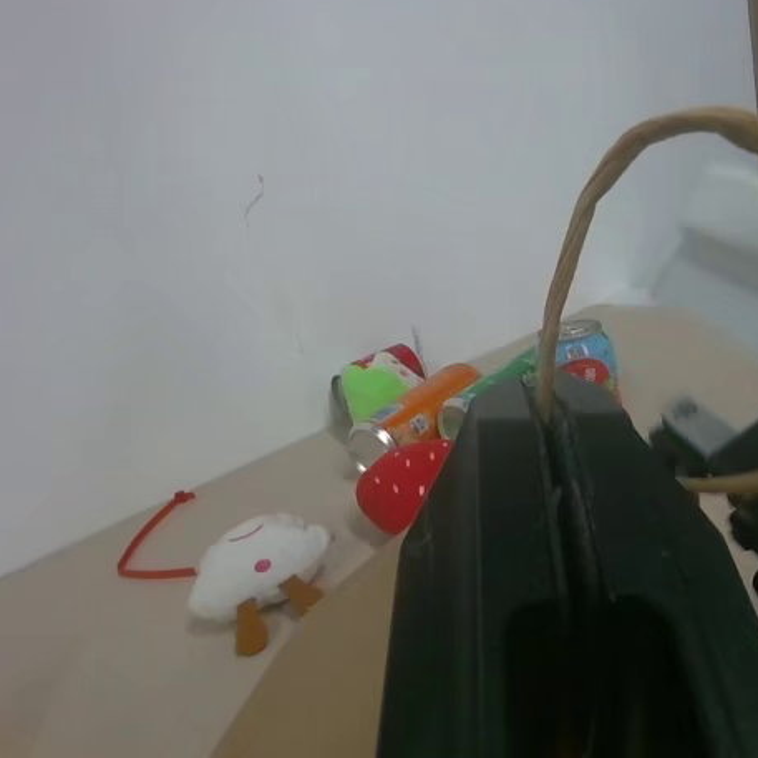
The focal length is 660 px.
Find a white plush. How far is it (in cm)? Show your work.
Pixel: (267, 549)
Opposite edges: (193, 588), (329, 536)
Apparent span = sqrt((329 - 193)**2 + (588 - 536)**2) = 146 px
Actual span ~ 9.0 cm
Distance = focal length * actual span / apparent span = 660 * 9.0 / 146 = 40.7 cm
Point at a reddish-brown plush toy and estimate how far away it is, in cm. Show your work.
Pixel: (393, 488)
Opposite edges: (374, 524), (416, 442)
Apparent span = sqrt((416 - 374)**2 + (524 - 442)**2) = 92 px
Actual span ~ 6.4 cm
Distance = focal length * actual span / apparent span = 660 * 6.4 / 92 = 45.9 cm
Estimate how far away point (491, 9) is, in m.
0.806
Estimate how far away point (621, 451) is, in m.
0.070
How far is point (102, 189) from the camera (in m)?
0.569
